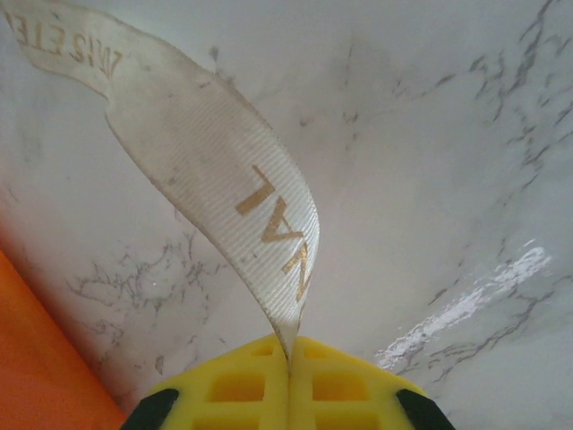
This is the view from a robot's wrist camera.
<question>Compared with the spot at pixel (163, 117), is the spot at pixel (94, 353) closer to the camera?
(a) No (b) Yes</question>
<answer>(a) No</answer>
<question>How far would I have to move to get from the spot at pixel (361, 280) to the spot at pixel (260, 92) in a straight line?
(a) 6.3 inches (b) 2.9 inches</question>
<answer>(b) 2.9 inches</answer>
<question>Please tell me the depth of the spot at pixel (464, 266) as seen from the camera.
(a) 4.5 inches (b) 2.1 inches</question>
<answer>(a) 4.5 inches</answer>
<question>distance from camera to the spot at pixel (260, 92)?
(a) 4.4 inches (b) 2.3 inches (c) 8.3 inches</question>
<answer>(a) 4.4 inches</answer>
